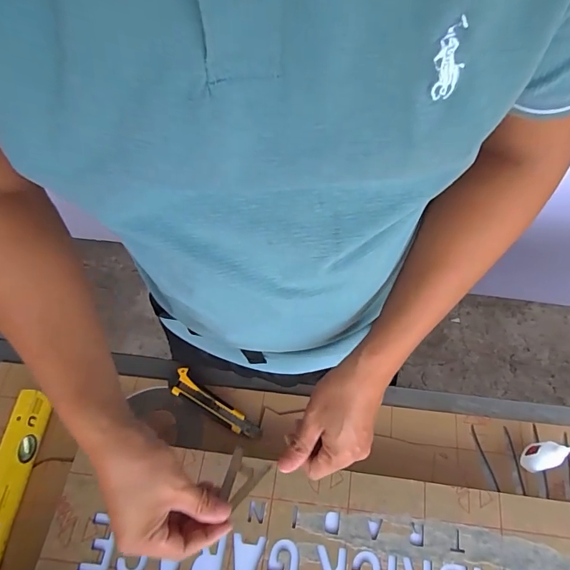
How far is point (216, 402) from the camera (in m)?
0.599
